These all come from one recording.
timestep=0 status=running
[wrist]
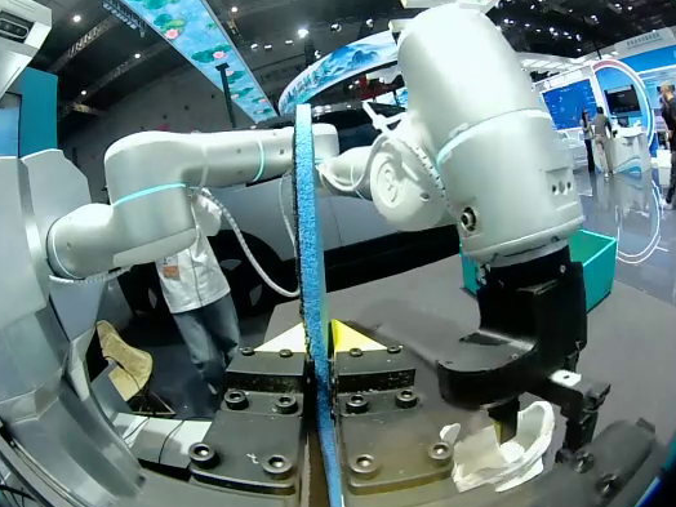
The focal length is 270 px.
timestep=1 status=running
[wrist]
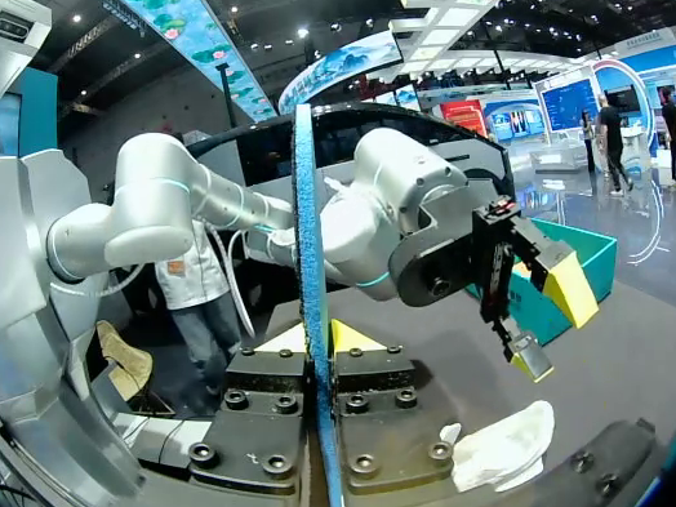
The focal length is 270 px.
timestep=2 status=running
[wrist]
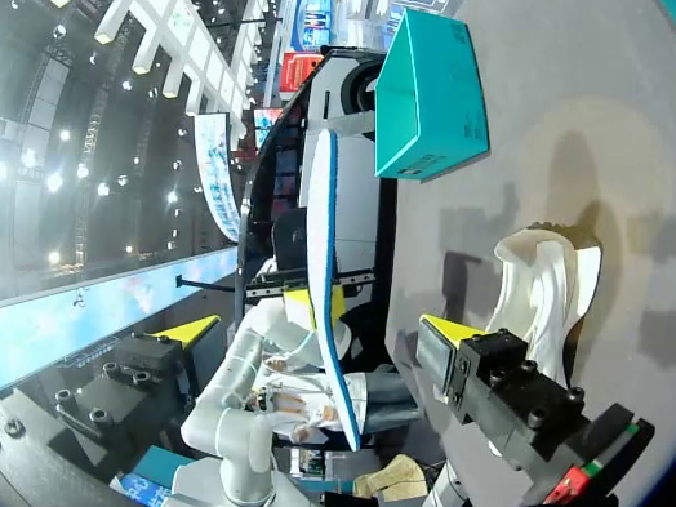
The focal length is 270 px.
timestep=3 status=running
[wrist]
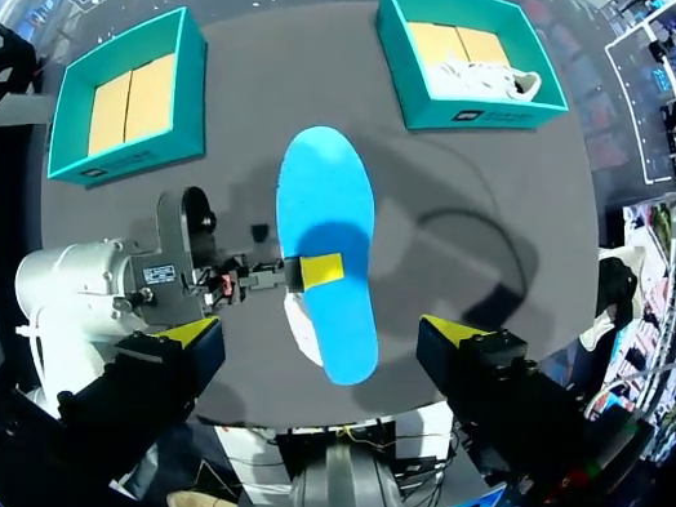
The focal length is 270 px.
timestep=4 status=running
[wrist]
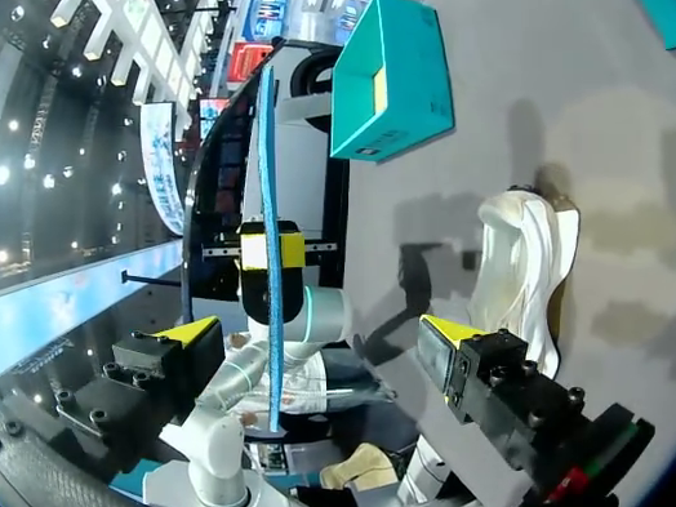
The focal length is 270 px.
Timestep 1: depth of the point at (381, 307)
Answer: 0.82 meters
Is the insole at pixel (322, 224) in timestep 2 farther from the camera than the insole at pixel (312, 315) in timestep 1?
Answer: Yes
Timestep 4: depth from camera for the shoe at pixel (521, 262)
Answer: 0.21 meters
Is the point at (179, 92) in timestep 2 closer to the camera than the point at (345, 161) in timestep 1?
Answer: No
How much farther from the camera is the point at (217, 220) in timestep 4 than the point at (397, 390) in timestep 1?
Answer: 2.57 meters
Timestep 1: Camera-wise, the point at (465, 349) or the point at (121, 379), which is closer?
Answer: The point at (465, 349)
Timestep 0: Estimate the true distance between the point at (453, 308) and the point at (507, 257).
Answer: 0.61 meters
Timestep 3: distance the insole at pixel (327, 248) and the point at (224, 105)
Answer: 0.44 meters
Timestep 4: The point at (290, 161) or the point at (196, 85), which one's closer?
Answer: The point at (290, 161)
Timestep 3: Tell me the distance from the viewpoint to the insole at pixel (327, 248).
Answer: 0.23 meters
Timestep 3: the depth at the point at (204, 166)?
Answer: 0.47 meters
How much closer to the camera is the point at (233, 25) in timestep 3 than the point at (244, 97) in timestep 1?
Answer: 5.11 meters
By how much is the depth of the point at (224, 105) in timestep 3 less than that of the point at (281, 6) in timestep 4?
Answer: 4.42 meters
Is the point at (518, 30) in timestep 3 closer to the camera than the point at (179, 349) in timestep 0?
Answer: Yes
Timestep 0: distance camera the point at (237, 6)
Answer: 3.60 meters
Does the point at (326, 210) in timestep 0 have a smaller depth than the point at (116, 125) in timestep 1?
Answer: Yes
